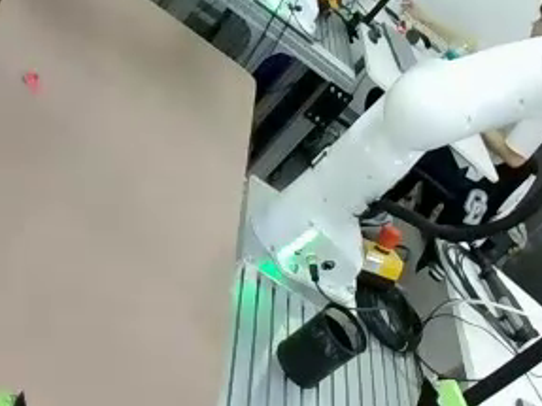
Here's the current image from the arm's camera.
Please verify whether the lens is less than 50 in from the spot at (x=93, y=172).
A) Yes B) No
A) Yes

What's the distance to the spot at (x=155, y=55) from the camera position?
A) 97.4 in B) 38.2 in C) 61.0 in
B) 38.2 in

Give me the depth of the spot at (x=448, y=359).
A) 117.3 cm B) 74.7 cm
A) 117.3 cm

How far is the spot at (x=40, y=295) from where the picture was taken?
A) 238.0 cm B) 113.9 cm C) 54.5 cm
C) 54.5 cm

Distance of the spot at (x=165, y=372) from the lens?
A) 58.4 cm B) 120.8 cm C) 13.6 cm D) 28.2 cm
A) 58.4 cm

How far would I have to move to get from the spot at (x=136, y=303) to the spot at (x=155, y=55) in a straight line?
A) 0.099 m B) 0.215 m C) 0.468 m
C) 0.468 m

